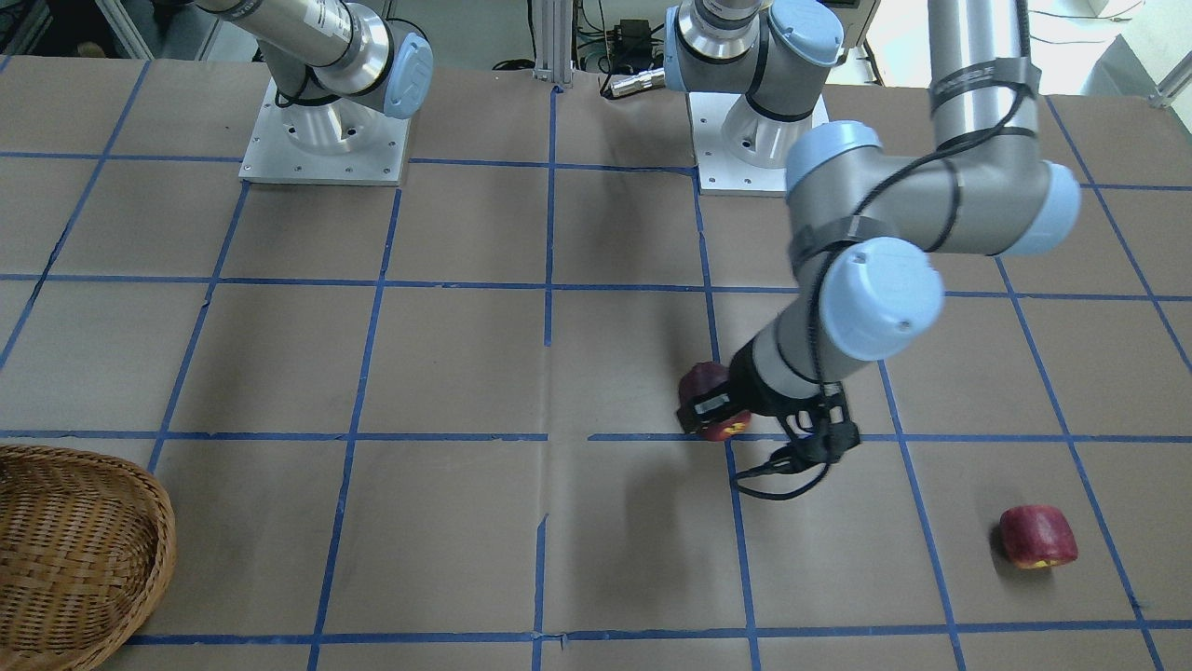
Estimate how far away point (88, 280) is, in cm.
94.1
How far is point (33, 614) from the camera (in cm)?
70.0
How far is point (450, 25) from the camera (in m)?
2.307
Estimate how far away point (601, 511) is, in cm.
80.7
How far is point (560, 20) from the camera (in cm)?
109.4
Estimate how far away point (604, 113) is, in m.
1.156
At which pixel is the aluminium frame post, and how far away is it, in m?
(553, 18), 1.087 m
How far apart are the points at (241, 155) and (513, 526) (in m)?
0.770
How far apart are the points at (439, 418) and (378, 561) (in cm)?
18.9
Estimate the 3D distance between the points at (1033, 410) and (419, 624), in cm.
85.7
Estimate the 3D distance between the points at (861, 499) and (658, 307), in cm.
37.8
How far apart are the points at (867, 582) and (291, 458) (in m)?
0.728
